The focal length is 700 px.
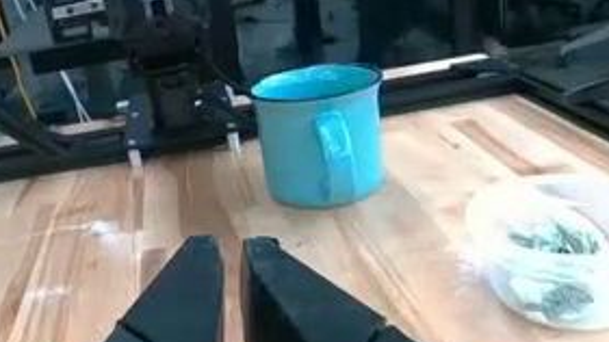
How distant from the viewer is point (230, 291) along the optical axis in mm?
101

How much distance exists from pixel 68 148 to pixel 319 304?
73.4cm

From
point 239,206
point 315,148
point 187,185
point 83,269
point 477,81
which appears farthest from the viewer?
point 477,81

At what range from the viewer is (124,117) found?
845 mm

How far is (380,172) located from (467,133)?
0.14 meters

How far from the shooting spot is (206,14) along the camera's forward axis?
56.6 centimetres

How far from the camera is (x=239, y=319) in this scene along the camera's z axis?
0.10 metres

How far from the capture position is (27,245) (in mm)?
578

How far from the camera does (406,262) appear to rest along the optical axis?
1.636 ft

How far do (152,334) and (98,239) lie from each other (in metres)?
0.53

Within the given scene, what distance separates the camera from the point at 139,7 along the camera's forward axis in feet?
1.77

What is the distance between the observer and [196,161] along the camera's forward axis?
733 mm

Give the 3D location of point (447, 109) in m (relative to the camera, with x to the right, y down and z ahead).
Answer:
(0.147, -0.067, 0.786)

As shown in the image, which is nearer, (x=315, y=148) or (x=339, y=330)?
(x=339, y=330)

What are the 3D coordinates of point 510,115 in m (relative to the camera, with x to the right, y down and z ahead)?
(0.200, -0.056, 0.749)

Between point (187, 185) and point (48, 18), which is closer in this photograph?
point (48, 18)

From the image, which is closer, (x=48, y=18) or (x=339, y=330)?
(x=339, y=330)

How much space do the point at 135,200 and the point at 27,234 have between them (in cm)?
10.5

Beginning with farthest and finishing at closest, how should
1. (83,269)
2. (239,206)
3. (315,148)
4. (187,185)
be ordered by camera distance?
(187,185)
(239,206)
(315,148)
(83,269)

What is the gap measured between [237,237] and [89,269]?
118mm

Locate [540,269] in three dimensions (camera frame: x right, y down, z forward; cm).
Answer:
(12.0, 5.1, 39.6)

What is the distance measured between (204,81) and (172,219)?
22.1 centimetres

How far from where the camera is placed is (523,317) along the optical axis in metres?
0.43
